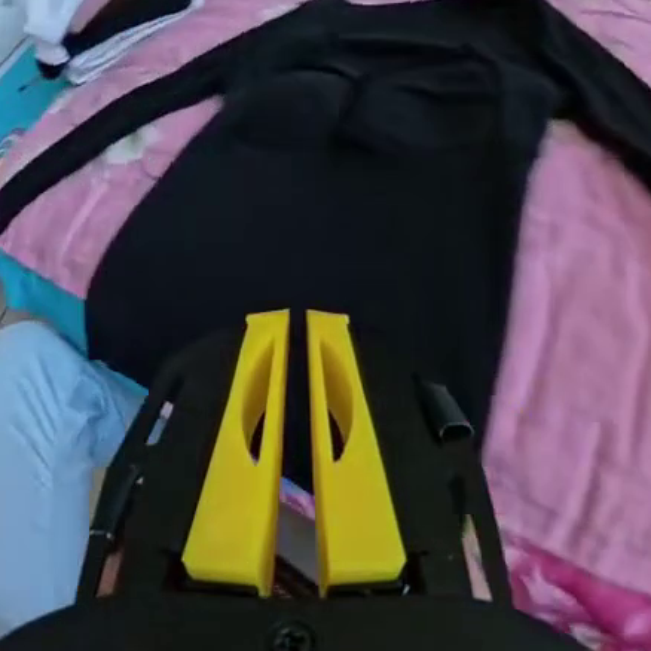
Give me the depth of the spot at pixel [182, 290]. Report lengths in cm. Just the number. 34.0
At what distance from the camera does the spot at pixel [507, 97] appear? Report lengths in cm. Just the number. 28.6
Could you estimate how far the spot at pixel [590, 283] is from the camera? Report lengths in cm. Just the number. 23.9
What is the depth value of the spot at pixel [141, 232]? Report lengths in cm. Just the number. 37.8
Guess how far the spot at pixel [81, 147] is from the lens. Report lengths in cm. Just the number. 47.2
